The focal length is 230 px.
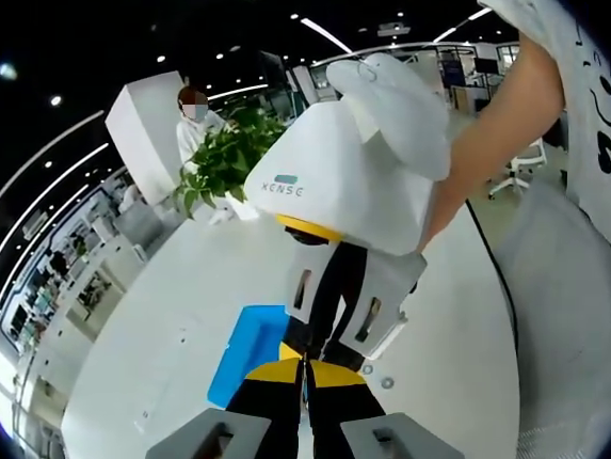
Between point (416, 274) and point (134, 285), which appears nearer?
point (416, 274)

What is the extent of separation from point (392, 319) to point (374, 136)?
0.097 meters

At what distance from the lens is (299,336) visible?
0.146 meters

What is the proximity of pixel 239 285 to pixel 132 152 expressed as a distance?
277.6cm

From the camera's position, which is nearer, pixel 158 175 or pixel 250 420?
pixel 250 420

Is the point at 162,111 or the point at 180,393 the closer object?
the point at 180,393

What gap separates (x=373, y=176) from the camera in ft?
0.264

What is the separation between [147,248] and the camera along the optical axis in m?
1.871

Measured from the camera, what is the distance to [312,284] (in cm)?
14.4

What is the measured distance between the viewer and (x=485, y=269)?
0.287 meters

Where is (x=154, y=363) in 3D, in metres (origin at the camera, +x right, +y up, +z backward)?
(-0.352, -0.301, -0.364)

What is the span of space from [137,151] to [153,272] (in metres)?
2.305

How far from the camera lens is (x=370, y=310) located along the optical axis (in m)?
0.122

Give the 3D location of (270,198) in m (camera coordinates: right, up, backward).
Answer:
(-0.014, 0.012, -0.086)

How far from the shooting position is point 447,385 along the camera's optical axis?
0.188 metres

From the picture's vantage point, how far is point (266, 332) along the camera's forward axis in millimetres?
352

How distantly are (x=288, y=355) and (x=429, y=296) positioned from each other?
257 millimetres

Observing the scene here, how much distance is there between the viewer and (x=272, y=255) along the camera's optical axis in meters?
0.526

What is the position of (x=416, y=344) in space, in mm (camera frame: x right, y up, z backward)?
(153, -155, -253)

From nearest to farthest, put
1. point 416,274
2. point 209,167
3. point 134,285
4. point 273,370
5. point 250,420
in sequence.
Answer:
point 250,420
point 273,370
point 416,274
point 209,167
point 134,285

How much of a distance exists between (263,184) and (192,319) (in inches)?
19.08

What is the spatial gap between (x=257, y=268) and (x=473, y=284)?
444 millimetres

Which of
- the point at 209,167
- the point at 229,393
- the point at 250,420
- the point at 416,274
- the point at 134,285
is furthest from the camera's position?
the point at 134,285
